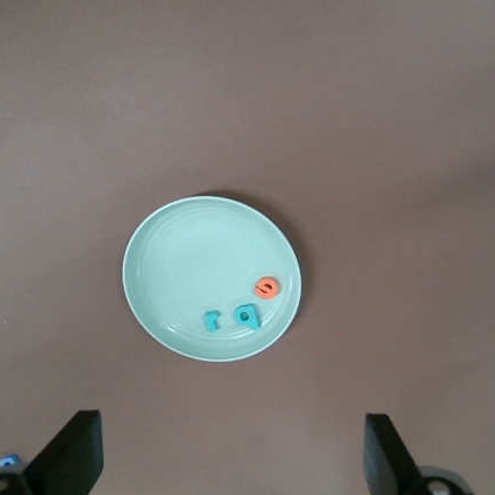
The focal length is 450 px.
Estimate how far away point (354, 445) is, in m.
0.592
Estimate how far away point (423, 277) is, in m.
0.497
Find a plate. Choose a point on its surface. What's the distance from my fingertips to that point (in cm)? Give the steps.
Where the fingertips would meet: at (237, 423), depth ~ 16.4 cm
Plate: at (196, 261), depth ~ 50.9 cm
Forward = object depth - fingertip depth = 50.9 - 16.4 = 34.5 cm
Right of the fingertips ~ -6.9 cm
Down from the fingertips ~ -5.8 cm
Total distance = sqrt(forward**2 + right**2 + down**2) = sqrt(34.5**2 + (-6.9)**2 + (-5.8)**2) = 35.7 cm
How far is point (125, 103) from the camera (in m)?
0.456
